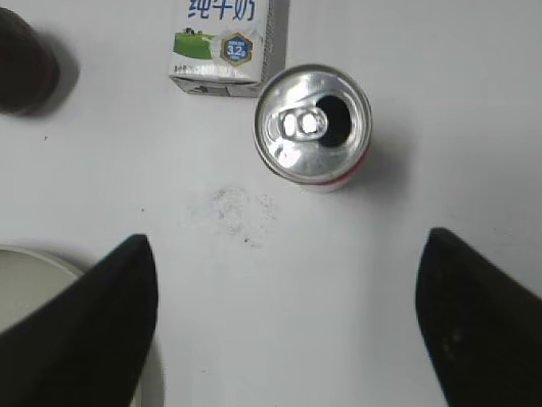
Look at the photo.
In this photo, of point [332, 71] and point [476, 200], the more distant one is point [476, 200].
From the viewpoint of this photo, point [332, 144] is 21.9 centimetres away.
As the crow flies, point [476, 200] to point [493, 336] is 28.4 centimetres.
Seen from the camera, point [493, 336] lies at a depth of 8.4 centimetres.
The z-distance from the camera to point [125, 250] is 10.9 centimetres.
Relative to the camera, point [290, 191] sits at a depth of 36.3 centimetres.
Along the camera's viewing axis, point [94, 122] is 38.4 centimetres out.
